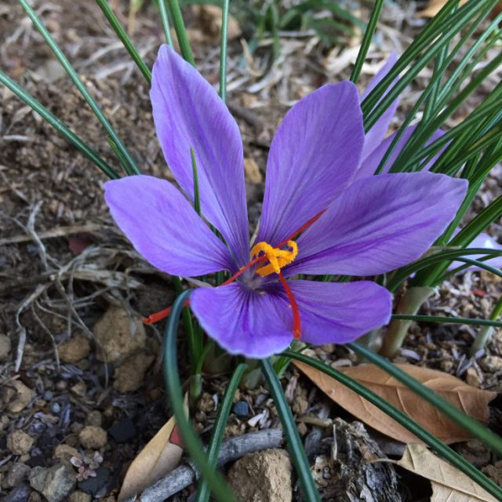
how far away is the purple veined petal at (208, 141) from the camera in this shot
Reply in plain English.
I'd say 190 millimeters.
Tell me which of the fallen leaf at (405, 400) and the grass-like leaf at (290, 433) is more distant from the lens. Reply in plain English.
The fallen leaf is further.
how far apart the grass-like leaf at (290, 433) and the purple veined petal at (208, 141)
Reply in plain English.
Best guess: 64 millimeters.
